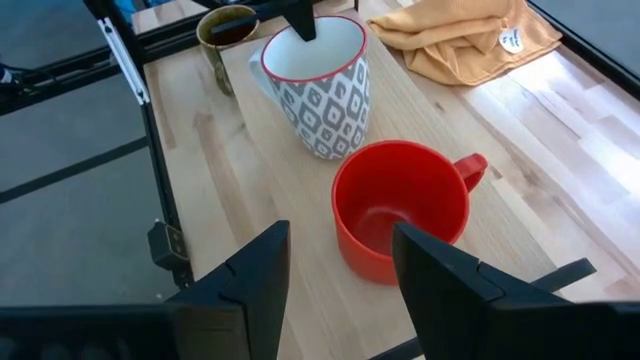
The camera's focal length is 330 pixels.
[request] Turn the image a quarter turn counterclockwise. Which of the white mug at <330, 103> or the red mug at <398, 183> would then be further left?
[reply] the white mug
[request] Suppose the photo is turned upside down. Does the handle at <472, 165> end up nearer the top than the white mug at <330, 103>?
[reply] yes
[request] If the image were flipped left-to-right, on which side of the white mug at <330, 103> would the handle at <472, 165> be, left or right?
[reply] left
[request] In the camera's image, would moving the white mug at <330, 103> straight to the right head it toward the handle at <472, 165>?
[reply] yes
